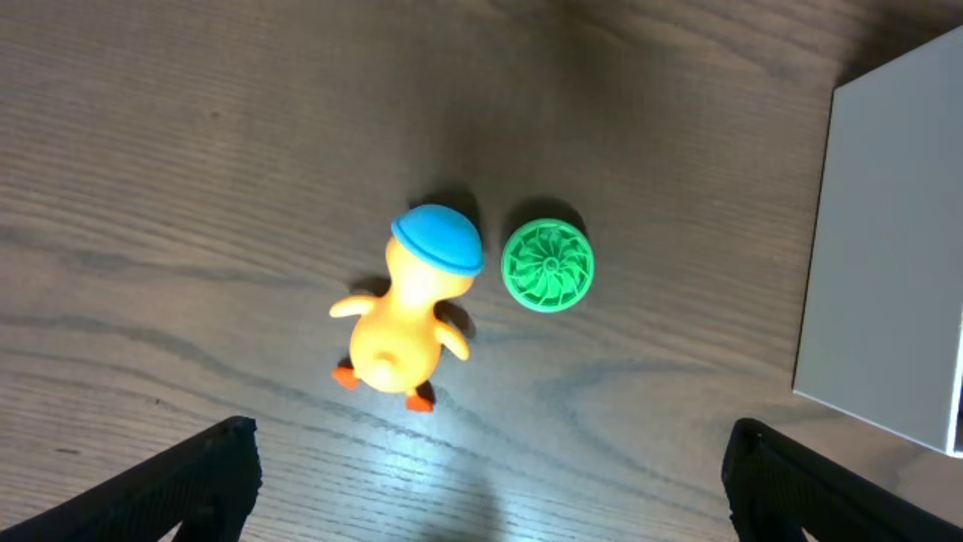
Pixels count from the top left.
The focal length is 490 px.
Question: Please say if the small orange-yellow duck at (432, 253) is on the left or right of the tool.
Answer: left

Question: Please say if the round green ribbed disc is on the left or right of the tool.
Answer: right

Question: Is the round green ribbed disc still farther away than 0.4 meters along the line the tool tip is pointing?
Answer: no

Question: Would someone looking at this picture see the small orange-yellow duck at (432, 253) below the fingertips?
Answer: no

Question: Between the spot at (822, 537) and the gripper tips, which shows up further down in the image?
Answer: the spot at (822, 537)

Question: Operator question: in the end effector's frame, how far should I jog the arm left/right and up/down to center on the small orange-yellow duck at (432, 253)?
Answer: left by 0.026 meters and down by 0.028 meters

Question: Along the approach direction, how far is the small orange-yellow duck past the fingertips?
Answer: 0.155 meters

